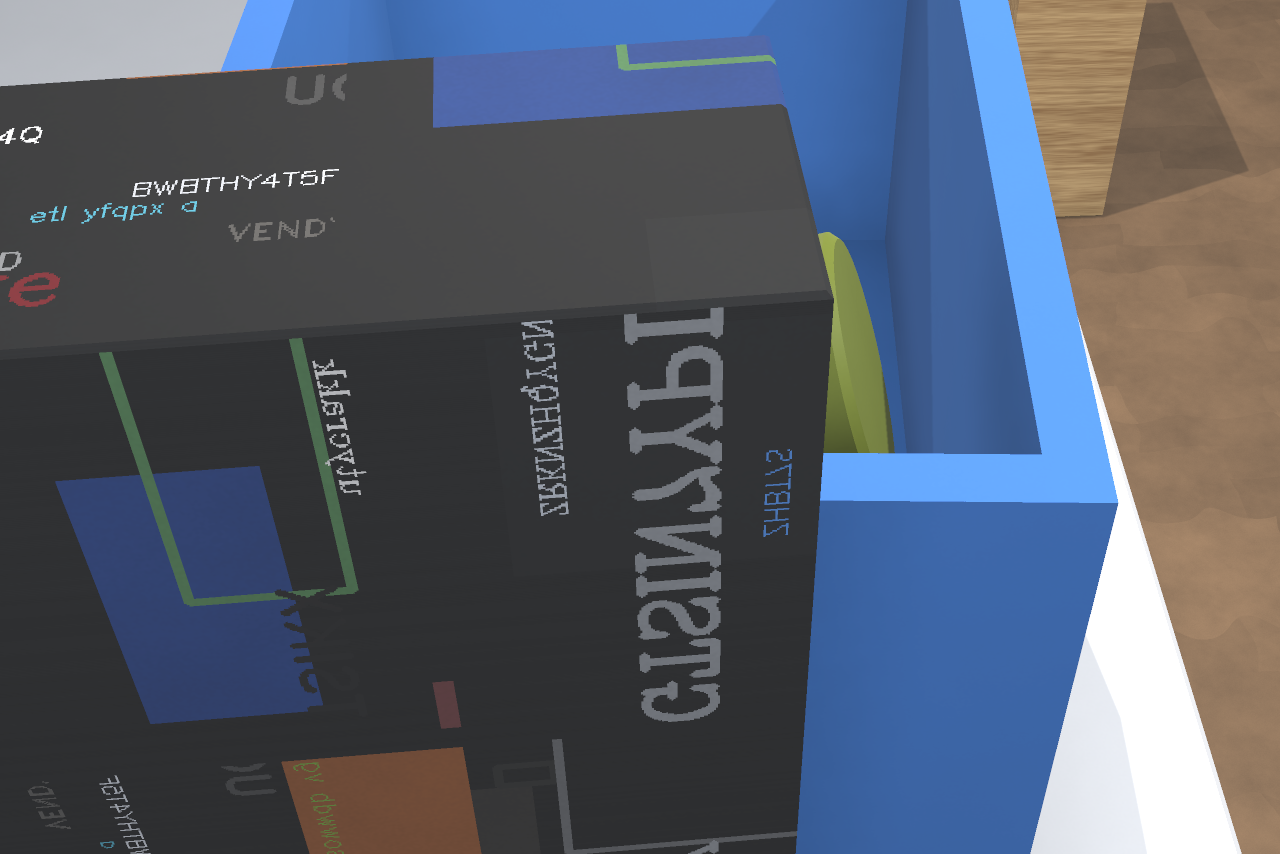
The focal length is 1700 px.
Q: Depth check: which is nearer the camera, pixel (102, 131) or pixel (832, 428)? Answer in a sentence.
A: Pixel (102, 131) is nearer.
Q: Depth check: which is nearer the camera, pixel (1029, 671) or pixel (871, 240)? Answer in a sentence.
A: Pixel (1029, 671) is nearer.
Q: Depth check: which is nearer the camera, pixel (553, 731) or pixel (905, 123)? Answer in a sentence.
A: Pixel (553, 731) is nearer.
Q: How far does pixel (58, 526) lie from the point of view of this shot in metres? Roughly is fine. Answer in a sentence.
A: Pixel (58, 526) sits about 0.21 m away.
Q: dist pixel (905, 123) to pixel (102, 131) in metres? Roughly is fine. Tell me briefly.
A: Around 0.39 m.
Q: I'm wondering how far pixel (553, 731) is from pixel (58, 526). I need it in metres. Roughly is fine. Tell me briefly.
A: Roughly 0.08 m in a straight line.
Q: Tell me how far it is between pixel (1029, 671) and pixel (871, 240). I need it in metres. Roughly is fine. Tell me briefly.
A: Just about 0.31 m.
